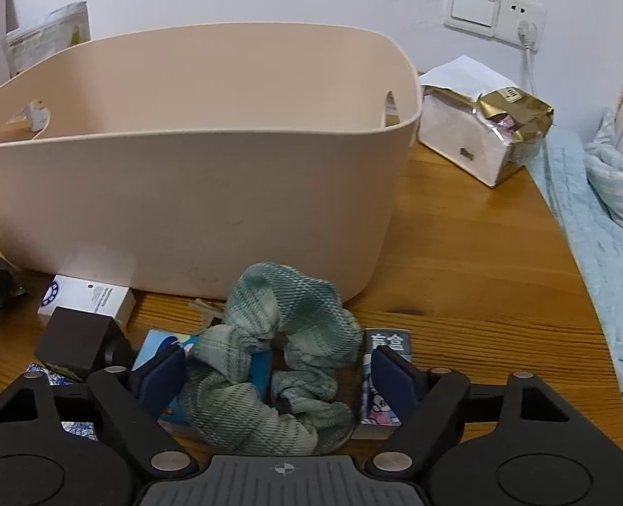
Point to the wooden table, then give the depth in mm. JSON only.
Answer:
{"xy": [464, 273], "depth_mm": 243}

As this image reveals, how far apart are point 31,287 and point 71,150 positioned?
15.1 centimetres

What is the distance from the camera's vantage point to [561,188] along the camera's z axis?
1.341 feet

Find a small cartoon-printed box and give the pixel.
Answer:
[390, 341]

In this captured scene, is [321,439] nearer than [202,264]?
Yes

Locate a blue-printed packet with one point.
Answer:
(149, 347)

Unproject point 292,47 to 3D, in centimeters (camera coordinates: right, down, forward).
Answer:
(-1.3, -16.9, 27.6)

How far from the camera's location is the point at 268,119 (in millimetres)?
321

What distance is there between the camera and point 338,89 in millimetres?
296

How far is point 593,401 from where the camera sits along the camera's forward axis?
0.565ft

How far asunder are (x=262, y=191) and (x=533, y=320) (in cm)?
19.4

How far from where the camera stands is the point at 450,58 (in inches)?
20.47

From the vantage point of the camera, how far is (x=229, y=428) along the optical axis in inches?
4.73

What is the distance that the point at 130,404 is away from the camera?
0.234 ft

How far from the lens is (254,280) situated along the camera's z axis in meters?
0.157

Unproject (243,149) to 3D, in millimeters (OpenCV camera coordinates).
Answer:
(-23, -36, 126)

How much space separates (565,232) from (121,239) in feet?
1.450

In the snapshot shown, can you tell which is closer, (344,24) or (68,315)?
(68,315)

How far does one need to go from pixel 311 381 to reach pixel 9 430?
11.9 cm

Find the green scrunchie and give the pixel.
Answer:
[283,354]

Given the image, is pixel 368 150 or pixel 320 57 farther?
pixel 320 57

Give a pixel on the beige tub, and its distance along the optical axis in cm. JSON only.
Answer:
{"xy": [187, 192], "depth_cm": 14.2}
